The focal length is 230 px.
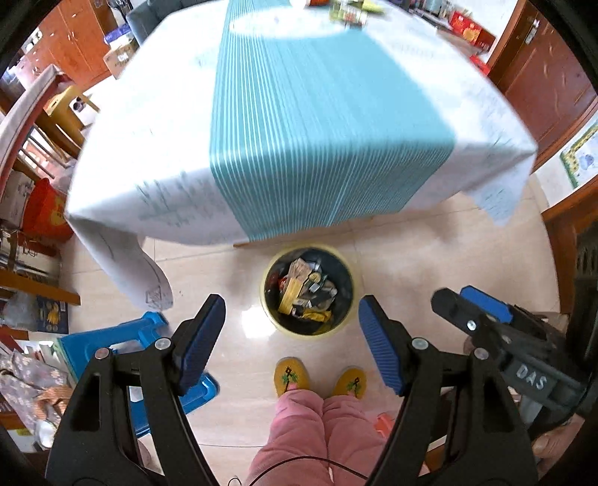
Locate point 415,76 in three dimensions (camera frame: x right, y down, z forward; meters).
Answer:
(0.151, -0.195, 0.203)

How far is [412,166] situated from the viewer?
8.11 inches

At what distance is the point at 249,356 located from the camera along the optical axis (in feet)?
2.293

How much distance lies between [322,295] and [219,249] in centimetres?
40.3

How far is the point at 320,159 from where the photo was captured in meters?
0.177

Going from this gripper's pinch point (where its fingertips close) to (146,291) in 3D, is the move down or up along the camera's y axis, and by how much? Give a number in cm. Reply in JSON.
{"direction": "down", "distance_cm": 4.9}

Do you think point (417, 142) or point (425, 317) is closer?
point (417, 142)

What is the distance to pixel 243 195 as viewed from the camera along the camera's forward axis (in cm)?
20.1

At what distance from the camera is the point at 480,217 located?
85.9 centimetres

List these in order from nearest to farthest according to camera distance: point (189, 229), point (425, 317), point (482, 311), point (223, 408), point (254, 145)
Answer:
point (482, 311) < point (254, 145) < point (189, 229) < point (223, 408) < point (425, 317)

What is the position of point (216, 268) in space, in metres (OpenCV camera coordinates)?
(-0.271, 0.121, 0.785)

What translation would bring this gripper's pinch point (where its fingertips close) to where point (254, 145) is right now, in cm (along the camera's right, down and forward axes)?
(-2.9, -10.2, 3.1)

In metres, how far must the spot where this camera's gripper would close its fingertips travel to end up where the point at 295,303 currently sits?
0.543

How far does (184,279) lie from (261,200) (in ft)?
2.271

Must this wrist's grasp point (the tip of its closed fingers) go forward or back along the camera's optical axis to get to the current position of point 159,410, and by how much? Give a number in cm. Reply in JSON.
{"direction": "back", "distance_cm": 8.9}

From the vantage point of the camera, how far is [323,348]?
711 mm

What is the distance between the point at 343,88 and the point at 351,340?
29.58 inches

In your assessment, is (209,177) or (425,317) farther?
(425,317)

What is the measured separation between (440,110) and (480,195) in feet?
0.885

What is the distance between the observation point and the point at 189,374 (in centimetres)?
6.6

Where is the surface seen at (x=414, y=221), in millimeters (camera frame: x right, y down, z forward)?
(499, -57, 850)

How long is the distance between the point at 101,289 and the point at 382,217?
1.258 metres

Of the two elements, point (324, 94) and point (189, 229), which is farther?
point (189, 229)

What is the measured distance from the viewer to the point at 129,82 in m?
0.211

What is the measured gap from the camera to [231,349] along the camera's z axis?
0.704m

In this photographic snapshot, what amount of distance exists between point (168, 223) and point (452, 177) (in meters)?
0.341

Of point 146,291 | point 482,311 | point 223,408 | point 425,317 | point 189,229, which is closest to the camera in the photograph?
point 482,311
